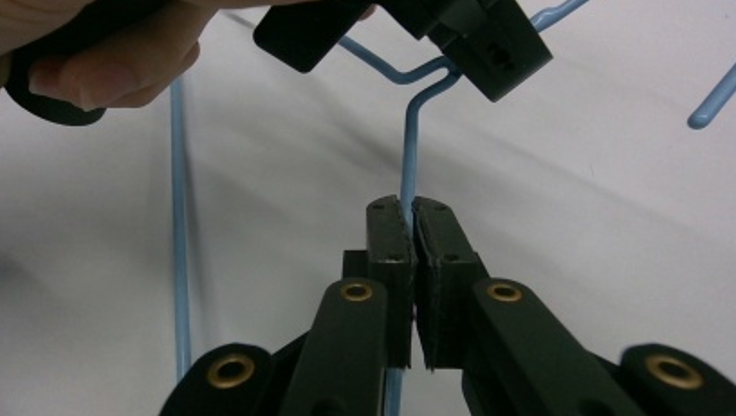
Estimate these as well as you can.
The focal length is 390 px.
1. distance camera point <726, 280>
Measure in cm.
about 15.5 centimetres
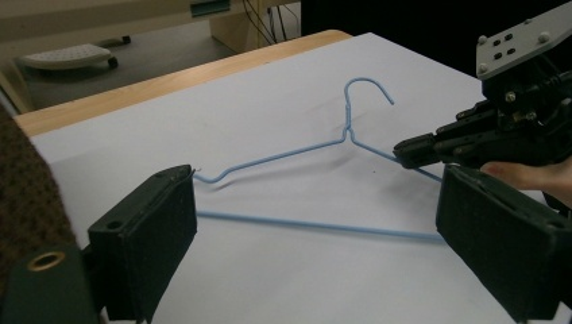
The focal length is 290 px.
2. distance camera point <99, 165>
Measure in cm.
about 31.8 centimetres
